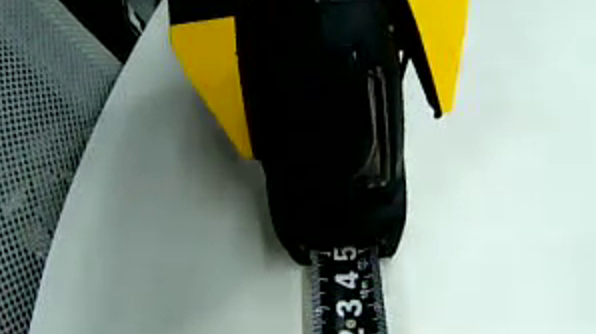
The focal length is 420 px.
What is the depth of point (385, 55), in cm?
11.6
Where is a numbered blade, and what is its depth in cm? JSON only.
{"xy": [349, 321], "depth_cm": 12.5}
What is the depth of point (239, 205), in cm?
17.3
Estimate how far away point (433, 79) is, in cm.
12.9
